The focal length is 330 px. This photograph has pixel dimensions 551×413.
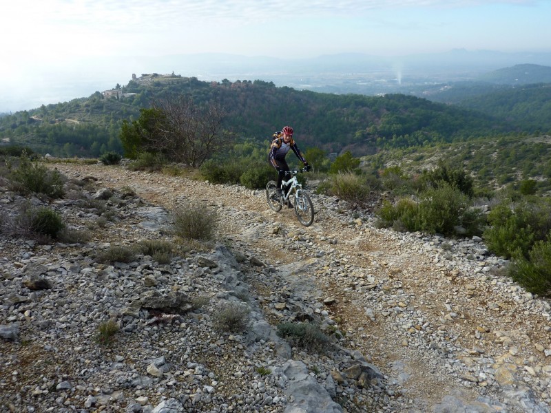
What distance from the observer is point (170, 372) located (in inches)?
119

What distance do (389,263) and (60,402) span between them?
534 centimetres

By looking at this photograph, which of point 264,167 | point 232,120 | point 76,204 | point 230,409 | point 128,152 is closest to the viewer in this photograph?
point 230,409

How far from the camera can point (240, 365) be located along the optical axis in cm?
329

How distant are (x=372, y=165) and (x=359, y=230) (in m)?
55.3

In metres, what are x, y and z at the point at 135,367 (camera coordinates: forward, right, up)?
(3.02, -1.28, -1.47)

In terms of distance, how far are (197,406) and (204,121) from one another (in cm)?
1351

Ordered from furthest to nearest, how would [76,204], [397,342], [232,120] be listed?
[232,120] > [76,204] > [397,342]

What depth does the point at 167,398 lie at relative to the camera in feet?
8.98

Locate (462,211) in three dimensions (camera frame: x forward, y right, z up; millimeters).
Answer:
(7133, 4027, -111)

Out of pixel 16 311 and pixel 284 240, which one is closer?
pixel 16 311

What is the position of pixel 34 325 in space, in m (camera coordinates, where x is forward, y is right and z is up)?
(3.32, -2.41, -1.20)

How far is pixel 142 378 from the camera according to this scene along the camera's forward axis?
291 cm

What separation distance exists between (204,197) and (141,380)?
8153mm

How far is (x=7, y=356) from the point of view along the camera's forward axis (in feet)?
9.41

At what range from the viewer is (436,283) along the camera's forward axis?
5.56 metres

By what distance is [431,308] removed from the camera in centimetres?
499

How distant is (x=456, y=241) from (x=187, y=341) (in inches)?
221

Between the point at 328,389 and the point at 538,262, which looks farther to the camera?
the point at 538,262

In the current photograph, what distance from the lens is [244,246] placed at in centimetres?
707

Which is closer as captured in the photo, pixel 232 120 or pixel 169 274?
pixel 169 274

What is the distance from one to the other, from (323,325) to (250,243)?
306 cm

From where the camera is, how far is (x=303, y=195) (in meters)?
8.06
